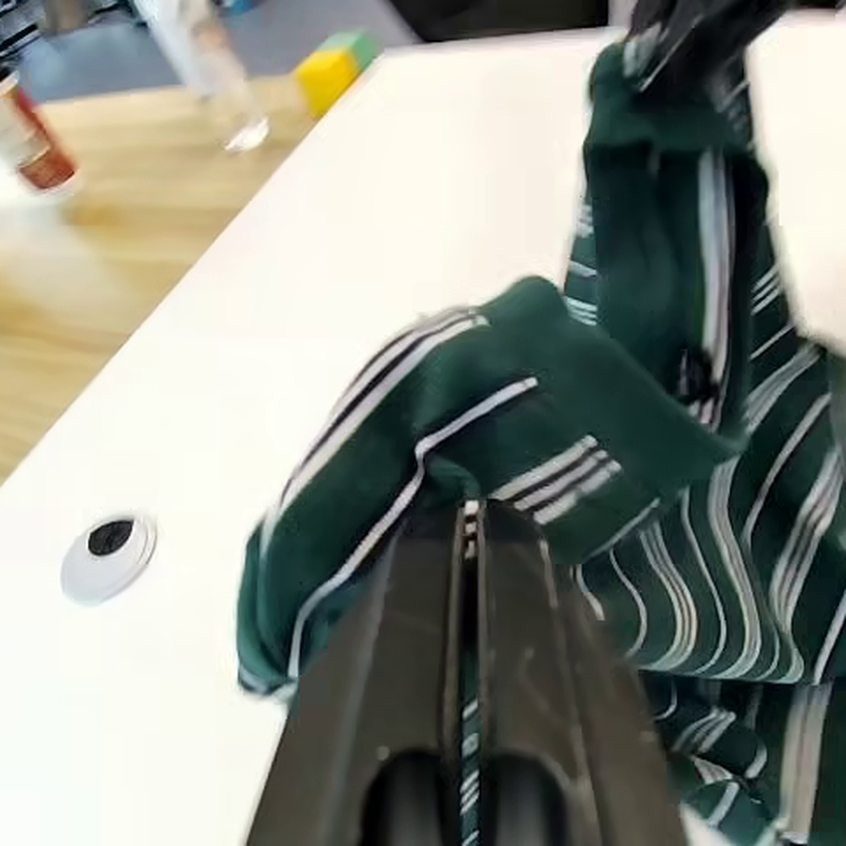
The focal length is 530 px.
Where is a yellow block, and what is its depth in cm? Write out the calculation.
Location: (341, 59)
Edge pixels: (303, 98), (367, 34)
Size in pixels = √((367 − 303)² + (98 − 34)²) = 91 px
Physical size ≈ 9.9 cm
Distance from the camera = focal length × physical size / size in pixels = 530 × 9.9 / 91 = 57.7 cm
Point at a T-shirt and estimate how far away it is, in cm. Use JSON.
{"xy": [547, 443], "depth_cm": 10.5}
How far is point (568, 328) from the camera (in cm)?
10.6
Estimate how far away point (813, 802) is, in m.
0.181
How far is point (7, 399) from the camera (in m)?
0.434
